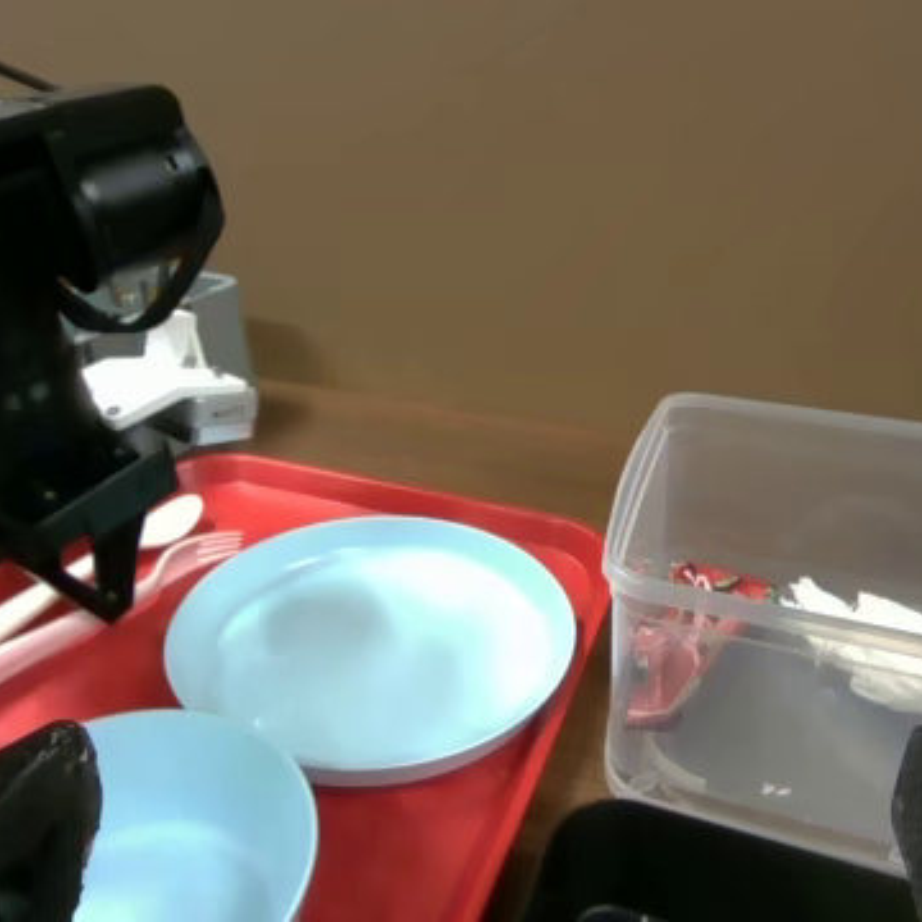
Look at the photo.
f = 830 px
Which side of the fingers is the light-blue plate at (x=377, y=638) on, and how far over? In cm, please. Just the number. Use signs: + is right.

-5.9

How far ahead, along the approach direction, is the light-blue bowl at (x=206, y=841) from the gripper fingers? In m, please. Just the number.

0.132

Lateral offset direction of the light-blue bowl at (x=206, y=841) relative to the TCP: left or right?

left

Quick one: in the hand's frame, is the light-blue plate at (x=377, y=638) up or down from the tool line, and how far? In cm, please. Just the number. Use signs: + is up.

-17.2

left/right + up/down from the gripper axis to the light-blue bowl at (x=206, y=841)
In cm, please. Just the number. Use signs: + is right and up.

[-10.1, -16.7]

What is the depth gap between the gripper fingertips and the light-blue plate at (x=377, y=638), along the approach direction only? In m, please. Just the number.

0.253

